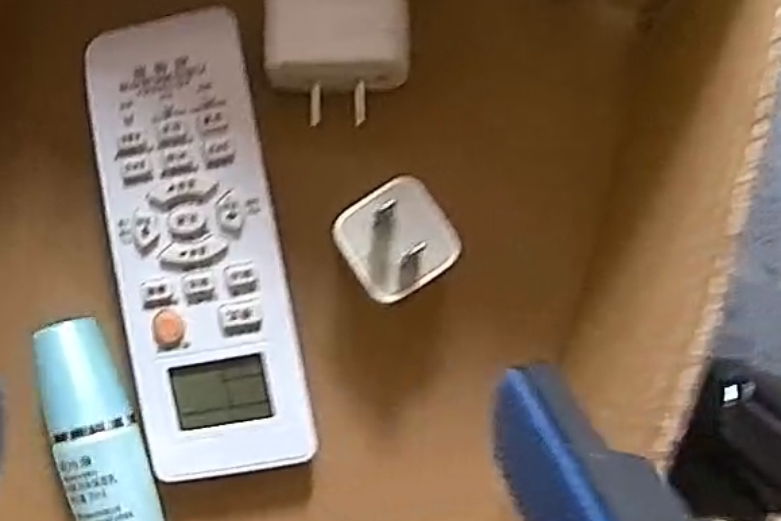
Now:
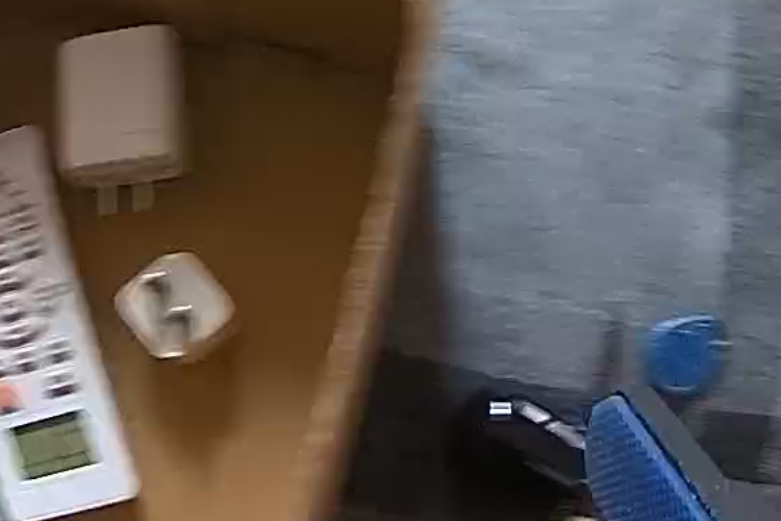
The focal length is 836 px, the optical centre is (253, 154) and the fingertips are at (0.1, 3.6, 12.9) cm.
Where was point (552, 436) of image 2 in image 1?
[763, 426]
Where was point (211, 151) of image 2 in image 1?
[435, 66]
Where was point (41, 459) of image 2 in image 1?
[205, 407]
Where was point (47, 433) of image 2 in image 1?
[216, 377]
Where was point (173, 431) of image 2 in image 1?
[358, 384]
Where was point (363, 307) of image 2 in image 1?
[709, 269]
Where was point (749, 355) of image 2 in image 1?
out of view
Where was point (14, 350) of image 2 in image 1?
[186, 274]
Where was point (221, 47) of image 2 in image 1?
out of view
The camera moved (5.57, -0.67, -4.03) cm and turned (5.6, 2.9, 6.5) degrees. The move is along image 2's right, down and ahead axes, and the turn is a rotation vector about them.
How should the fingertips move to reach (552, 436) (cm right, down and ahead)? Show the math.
Same point in image 1: (763, 426)
Lens distortion: too large to triangulate
Estimated depth: about 23.2 cm
Right of the camera: about 9.1 cm
Down from the camera: about 8.5 cm
Offset = (right, down, depth) - fingertips = (9.1, 8.5, 23.2) - (0.1, 3.6, 12.9) = (9.0, 4.9, 10.3) cm
Between the fingers? no
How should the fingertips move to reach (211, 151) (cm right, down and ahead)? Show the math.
Same point in image 1: (435, 66)
Lens distortion: small
With the camera's turn undone = (435, 66) rotated by (-5.6, -2.9, -6.5) degrees = (384, 131)
Parallax in x = 384 - 211 = 173 px
Pixels from centre = 384 - 253 = 131 px
Depth = (focal length * move right - pixels from centre * move ahead) / parallax = (836 * 5.57 - 131 * (-4.03)) / 173 = (4656.52 - (-527.93)) / 173 = 5184.45 / 173 = 30.0 cm
Right of the camera = (x - centre x) * depth / focal length = (211 - 253) * 30.0 / 836 = -1.5 cm
Down from the camera = (y - centre y) * depth / focal length = (151 - 154) * 30.0 / 836 = -0.1 cm
Offset = (right, down, depth) - fingertips = (-1.5, -0.1, 30.0) - (0.1, 3.6, 12.9) = (-1.6, -3.7, 17.1) cm
Between the fingers? no
